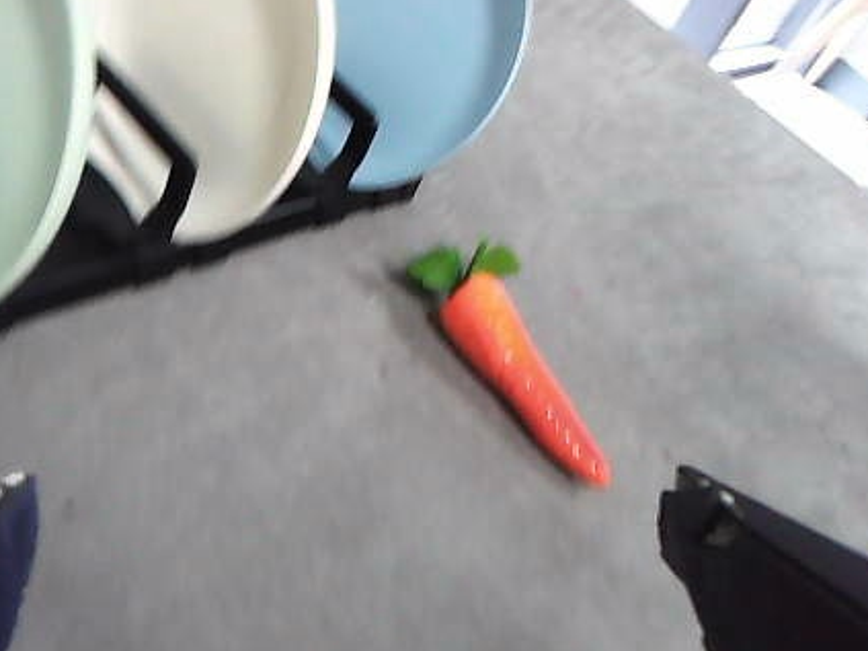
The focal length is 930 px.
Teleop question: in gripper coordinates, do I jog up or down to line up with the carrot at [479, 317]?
down
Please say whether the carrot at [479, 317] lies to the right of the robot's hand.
yes
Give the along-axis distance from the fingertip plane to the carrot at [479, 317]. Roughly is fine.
16 inches
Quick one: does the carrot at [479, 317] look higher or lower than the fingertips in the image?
higher
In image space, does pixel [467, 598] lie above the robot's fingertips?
no
